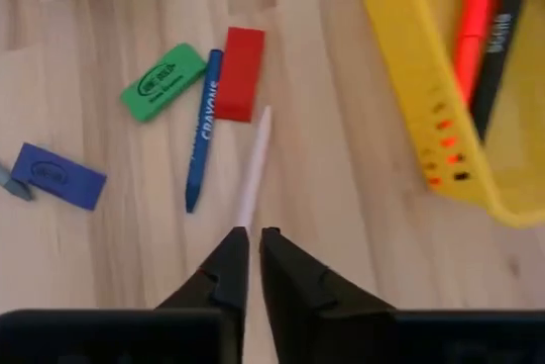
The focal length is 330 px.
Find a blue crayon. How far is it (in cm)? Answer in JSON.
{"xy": [202, 129], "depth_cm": 17.6}
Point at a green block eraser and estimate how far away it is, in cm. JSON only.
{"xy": [162, 81], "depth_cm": 18.4}
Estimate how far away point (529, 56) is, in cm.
16.3
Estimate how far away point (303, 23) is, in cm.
18.5
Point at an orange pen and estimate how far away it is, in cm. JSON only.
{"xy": [471, 40], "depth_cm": 15.8}
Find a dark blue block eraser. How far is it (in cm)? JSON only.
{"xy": [59, 175], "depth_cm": 18.3}
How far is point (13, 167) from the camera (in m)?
0.187
